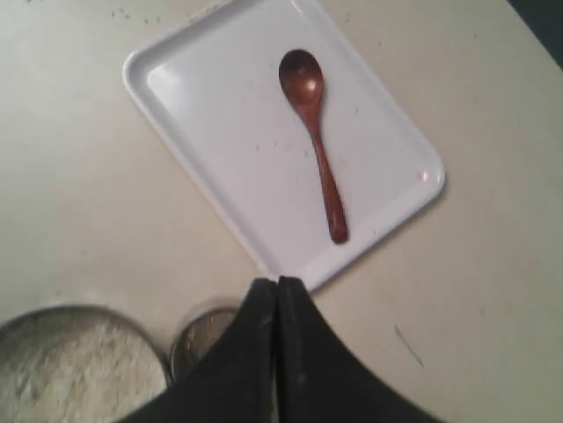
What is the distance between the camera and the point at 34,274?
34.1cm

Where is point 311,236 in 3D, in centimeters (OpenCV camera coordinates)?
(2.7, 3.5, 37.2)

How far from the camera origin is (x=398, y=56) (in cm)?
41.6

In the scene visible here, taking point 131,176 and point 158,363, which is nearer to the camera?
point 158,363

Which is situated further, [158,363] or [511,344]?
[511,344]

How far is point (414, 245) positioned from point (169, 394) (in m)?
0.347

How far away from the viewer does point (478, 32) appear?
43.0 centimetres

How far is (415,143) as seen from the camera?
1.307ft

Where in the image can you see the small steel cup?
(204, 330)

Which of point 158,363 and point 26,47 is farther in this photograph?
point 26,47

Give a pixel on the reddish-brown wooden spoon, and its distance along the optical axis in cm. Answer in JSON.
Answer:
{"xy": [316, 142], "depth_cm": 38.2}

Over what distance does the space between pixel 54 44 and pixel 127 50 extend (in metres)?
0.061

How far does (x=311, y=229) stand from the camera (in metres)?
0.373

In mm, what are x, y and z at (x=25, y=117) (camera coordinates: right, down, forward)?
(-210, -64, 362)

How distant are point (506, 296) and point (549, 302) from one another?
0.135 feet

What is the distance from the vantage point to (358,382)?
0.070m

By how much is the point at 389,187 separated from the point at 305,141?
85 millimetres

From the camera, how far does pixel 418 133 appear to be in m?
0.399

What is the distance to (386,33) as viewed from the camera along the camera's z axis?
1.372 feet
